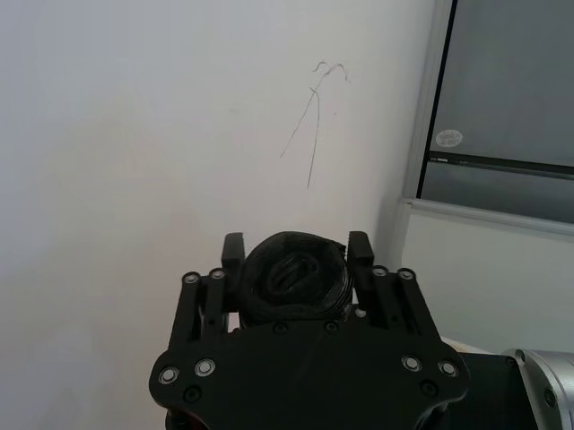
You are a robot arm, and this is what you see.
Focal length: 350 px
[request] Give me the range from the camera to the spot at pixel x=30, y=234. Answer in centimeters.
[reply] 16.7 centimeters.
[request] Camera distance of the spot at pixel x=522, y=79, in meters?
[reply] 1.091 meters.
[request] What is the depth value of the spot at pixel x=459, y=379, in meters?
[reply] 0.103 meters.
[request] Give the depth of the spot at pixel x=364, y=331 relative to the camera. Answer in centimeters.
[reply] 11.8 centimeters.
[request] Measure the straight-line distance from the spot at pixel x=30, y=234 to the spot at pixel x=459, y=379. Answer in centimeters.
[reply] 18.9 centimeters.
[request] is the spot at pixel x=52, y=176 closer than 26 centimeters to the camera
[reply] Yes.
